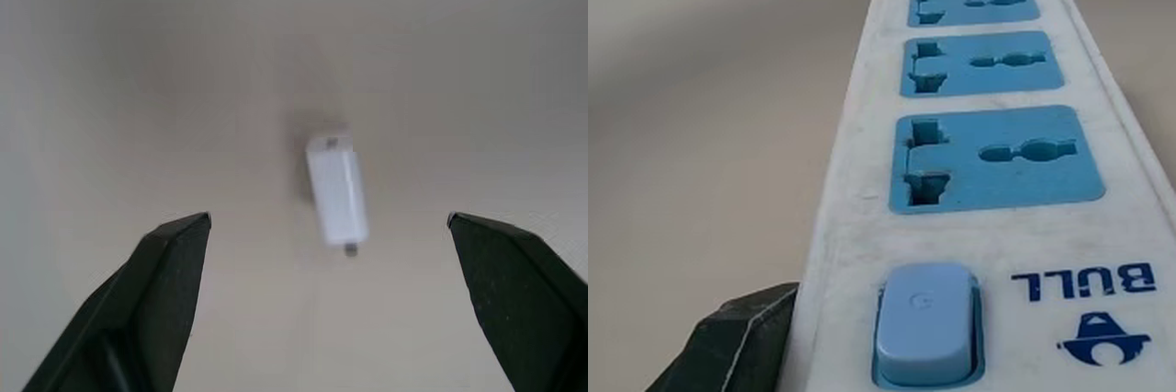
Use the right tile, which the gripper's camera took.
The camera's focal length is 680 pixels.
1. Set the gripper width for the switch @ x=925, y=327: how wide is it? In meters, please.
About 0.012m.
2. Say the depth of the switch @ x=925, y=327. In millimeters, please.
About 74mm.
